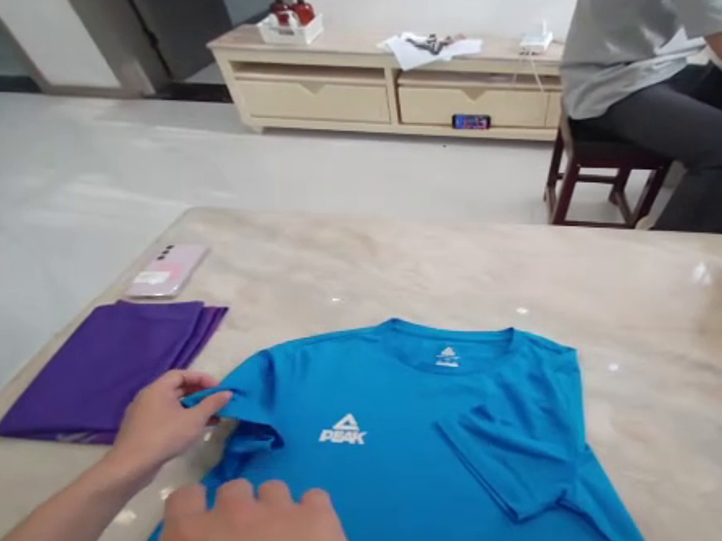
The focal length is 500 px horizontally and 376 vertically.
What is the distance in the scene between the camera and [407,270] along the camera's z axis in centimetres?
81.2

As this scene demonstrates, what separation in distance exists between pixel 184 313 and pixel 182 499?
0.51 m

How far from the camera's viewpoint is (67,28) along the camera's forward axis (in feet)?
8.05

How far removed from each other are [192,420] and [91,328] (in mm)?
339

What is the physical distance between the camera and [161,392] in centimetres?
55.4

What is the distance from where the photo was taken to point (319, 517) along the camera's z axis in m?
0.28

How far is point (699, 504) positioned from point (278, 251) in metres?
0.74

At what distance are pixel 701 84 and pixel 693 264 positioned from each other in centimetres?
81.5

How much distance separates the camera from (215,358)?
2.318ft

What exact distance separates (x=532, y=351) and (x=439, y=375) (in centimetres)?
12.7

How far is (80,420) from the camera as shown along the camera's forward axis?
0.65m

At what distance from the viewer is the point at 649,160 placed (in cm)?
109.7

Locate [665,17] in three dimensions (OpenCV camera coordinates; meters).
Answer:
(0.611, -0.682, 0.911)

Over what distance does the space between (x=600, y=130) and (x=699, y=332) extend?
734 mm

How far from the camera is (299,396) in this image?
2.069ft

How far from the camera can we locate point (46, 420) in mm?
659

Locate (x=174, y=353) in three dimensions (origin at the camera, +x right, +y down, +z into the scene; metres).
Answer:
(-0.230, 0.143, 0.725)

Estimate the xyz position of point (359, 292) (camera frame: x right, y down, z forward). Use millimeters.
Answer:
(3, 44, 777)
